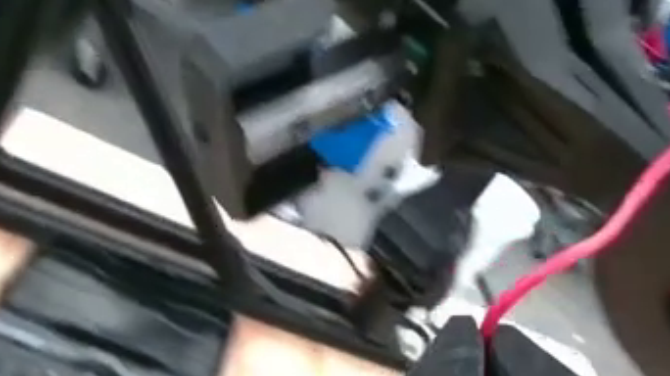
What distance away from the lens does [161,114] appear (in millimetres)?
480

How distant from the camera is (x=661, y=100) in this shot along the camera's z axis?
0.162 m

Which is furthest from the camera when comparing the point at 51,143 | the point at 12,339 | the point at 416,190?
the point at 51,143

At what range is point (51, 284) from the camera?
48.7 cm

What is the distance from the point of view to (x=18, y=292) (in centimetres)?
46.3

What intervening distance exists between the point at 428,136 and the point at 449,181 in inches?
15.14

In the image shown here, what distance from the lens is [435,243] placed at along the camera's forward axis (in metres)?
0.546

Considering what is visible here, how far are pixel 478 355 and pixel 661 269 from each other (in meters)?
0.090

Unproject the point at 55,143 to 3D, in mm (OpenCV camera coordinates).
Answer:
(-257, -39, 639)

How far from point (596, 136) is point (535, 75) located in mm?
22

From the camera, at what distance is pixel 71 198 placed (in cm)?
55.6

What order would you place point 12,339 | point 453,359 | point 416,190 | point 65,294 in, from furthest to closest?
point 416,190, point 65,294, point 12,339, point 453,359

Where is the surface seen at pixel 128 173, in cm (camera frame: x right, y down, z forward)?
(-19.8, -1.3, 65.6)

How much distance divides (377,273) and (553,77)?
447 millimetres

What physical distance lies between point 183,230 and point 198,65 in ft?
1.527

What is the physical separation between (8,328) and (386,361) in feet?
1.067

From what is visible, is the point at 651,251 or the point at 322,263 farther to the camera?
the point at 322,263

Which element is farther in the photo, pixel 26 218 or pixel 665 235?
pixel 26 218

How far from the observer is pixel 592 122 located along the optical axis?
154mm

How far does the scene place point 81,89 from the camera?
2.331m

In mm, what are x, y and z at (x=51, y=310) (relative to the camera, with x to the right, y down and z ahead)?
(-193, 86, 462)

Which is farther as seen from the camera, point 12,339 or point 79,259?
point 79,259

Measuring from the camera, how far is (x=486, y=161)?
183mm
